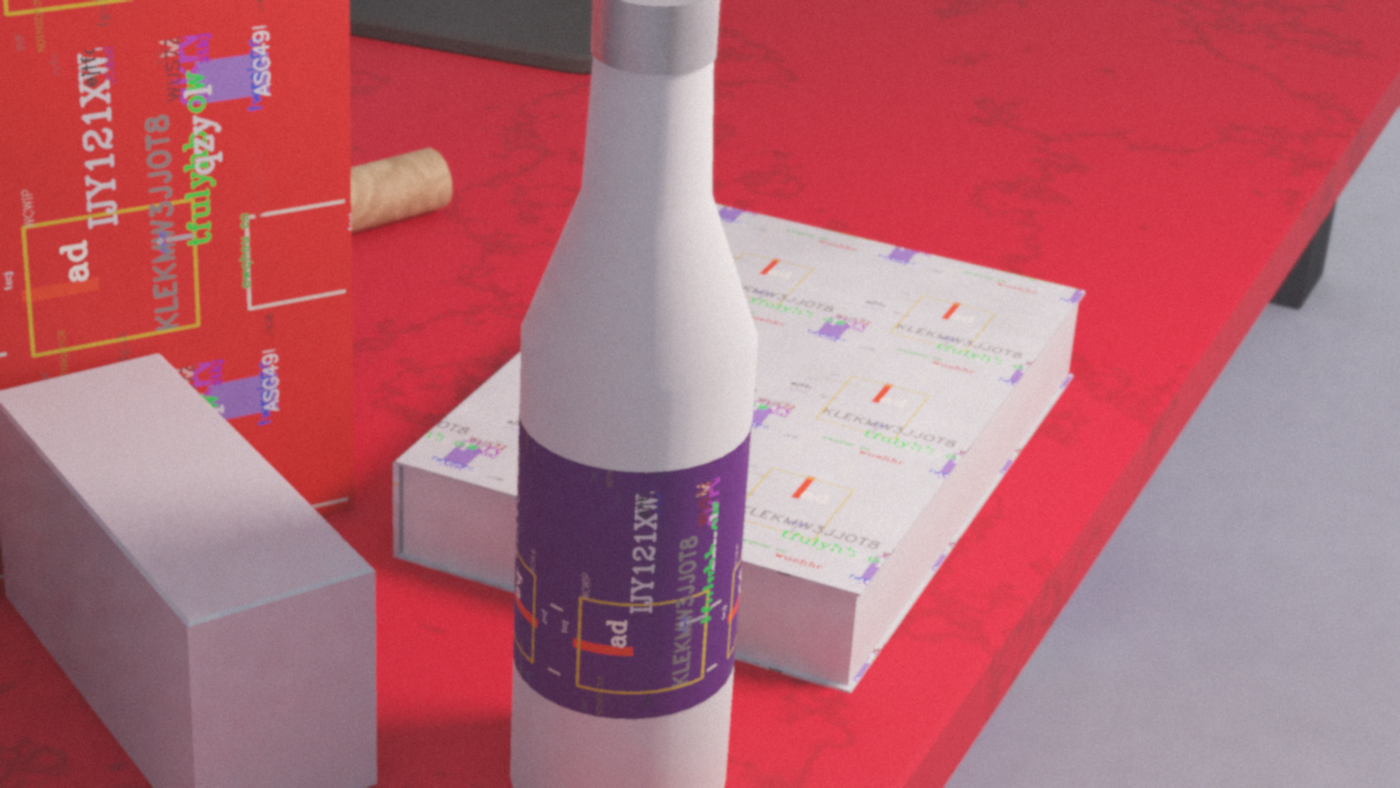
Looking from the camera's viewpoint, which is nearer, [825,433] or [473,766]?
[473,766]

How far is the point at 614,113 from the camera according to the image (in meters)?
0.61

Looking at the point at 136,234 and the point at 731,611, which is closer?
the point at 731,611

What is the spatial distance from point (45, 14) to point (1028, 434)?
1.218 feet

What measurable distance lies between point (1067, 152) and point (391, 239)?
0.31 m

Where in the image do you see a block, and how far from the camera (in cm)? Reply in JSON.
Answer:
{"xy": [186, 585], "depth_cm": 66.0}

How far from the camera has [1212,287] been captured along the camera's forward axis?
101.3 centimetres

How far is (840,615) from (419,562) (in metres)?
0.14

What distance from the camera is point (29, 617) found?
76.0 centimetres

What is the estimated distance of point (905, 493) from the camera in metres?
0.79

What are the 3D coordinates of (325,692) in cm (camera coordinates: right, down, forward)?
(-9.9, 7.9, 68.1)

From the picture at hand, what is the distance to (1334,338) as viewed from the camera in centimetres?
259.7

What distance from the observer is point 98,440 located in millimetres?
722

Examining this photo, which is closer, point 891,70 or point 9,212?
point 9,212

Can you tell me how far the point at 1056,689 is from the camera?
2028 millimetres

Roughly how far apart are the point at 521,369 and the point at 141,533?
0.12 meters

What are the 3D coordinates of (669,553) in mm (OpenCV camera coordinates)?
(-8, 40, 650)

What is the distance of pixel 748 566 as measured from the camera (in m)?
0.76
